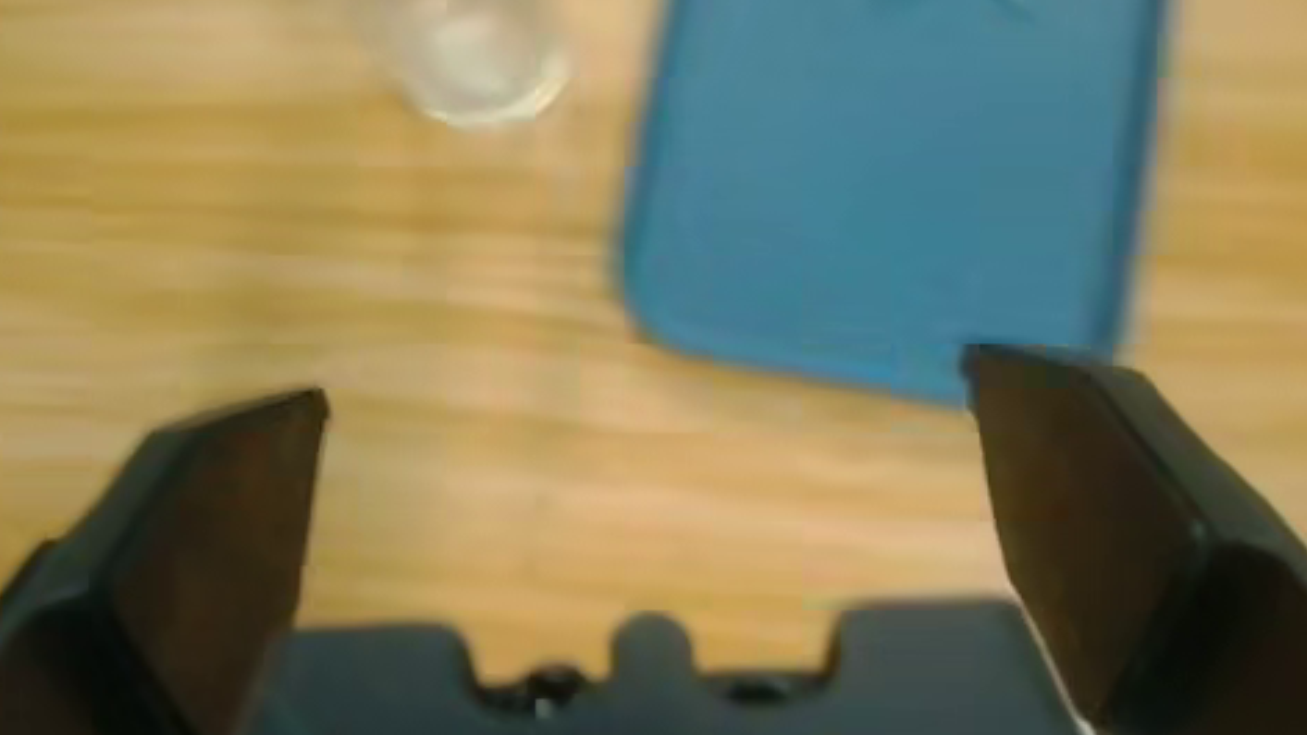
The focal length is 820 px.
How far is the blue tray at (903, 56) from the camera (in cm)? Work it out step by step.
Real span ≈ 17.3 cm
Opposite edges: (665, 25), (1156, 101)
Span in pixels = sqrt((1156 - 665)^2 + (101 - 25)^2) = 497 px
Distance from the camera = focal length * real span / span in pixels = 820 * 17.3 / 497 = 28.5 cm
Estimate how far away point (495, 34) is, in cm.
31.4
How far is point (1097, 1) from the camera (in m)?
0.286
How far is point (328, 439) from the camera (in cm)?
30.7
